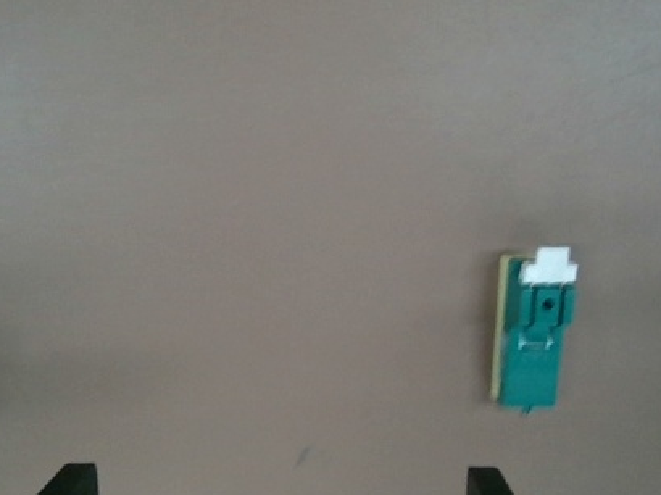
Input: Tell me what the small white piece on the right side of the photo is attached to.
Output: the top end of a green part
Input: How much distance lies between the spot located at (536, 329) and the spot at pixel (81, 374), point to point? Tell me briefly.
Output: roughly 36.0 centimeters
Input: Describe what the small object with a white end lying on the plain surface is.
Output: It is a small green part, seemingly plastic, with a white tip and a yellowish strip along its left side.
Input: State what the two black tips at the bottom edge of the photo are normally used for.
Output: gripping objects
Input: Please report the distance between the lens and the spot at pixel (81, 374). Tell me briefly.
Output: Looks like 49.9 centimeters.
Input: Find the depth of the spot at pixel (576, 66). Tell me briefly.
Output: Its depth is about 49.0 centimeters.
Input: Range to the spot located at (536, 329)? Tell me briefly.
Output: 47.0 centimeters from the camera.
